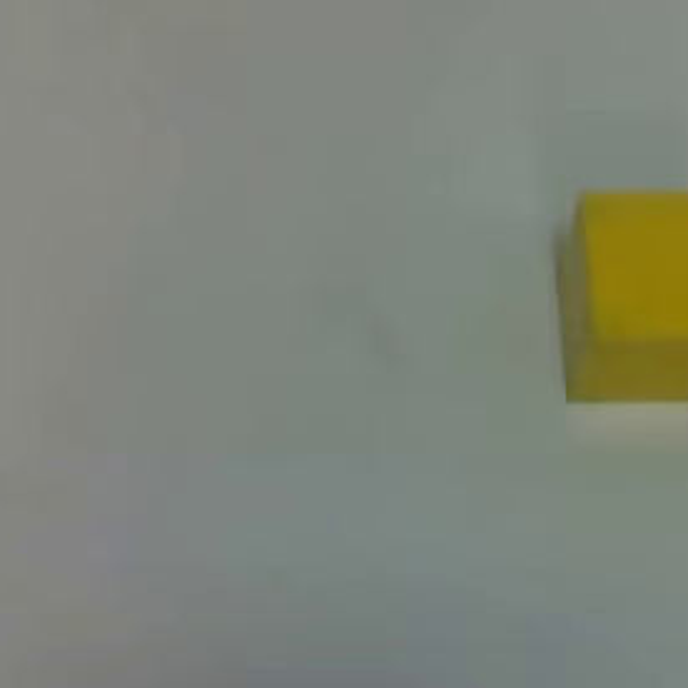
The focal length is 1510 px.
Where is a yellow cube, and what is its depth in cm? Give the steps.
Position in the image: (656, 315)
Edge pixels: (656, 193), (656, 400)
Size in pixels = 400 - 193 = 207 px
Actual size ~ 4.9 cm
Depth = focal length * actual size / size in pixels = 1510 * 4.9 / 207 = 35.7 cm
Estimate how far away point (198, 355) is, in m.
0.355
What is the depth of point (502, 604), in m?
0.340
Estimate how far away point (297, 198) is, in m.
0.373
